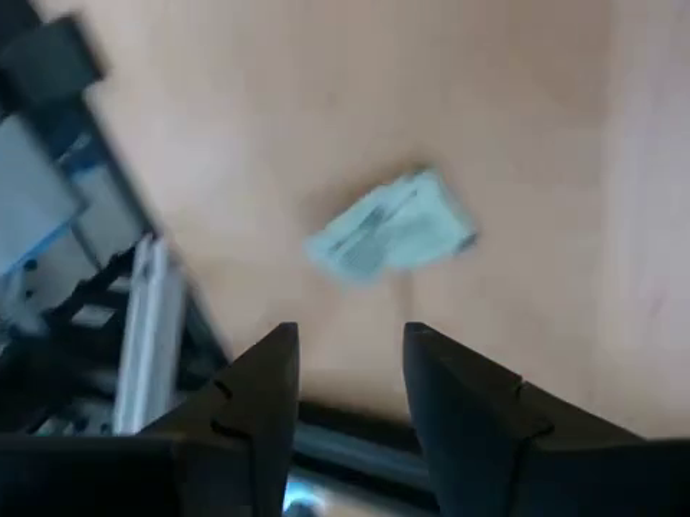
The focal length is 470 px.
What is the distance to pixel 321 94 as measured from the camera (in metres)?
0.15

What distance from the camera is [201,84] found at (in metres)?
0.17

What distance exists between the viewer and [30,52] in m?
0.19

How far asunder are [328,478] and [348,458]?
33 millimetres

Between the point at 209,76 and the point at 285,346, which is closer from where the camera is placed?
the point at 285,346

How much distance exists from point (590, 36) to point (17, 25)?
0.22 metres

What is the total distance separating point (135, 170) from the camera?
0.722 ft

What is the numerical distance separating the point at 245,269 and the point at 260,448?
0.17m

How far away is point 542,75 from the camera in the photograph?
0.12 meters

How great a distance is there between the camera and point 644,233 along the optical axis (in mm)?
138

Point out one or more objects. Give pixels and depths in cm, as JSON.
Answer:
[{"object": "pale green packet", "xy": [396, 229], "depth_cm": 17.3}]

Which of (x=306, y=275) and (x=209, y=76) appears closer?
(x=209, y=76)

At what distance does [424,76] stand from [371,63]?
17 millimetres

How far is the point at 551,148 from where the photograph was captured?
0.437ft

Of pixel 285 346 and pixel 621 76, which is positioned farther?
pixel 621 76

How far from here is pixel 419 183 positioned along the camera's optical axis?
0.514ft

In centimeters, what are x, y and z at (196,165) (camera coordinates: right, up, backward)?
(-6.6, 4.1, -20.0)

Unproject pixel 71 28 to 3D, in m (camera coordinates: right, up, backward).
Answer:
(-0.109, 0.092, -0.175)
